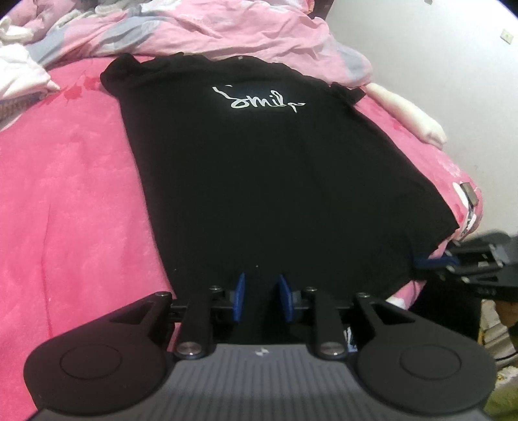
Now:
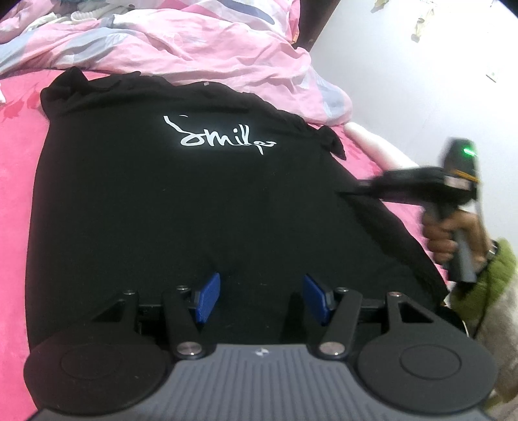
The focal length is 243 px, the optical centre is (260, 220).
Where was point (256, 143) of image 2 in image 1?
[290, 104]
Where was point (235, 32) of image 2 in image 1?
[256, 10]
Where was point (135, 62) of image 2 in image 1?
[175, 44]
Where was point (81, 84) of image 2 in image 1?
[134, 66]
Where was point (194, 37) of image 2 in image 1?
[220, 18]
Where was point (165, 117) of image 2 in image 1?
[214, 87]
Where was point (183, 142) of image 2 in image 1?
[233, 106]
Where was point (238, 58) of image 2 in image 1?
[263, 33]
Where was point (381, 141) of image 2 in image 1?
[400, 100]
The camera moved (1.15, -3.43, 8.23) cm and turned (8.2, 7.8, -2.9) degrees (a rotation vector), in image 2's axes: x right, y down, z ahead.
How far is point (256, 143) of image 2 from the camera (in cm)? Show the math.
In image 1: (290, 104)
Lens distortion: too large to triangulate
Depth: about 34.4 cm
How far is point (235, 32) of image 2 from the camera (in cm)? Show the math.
In image 1: (256, 10)
Lens distortion: too large to triangulate
Depth: about 48.2 cm
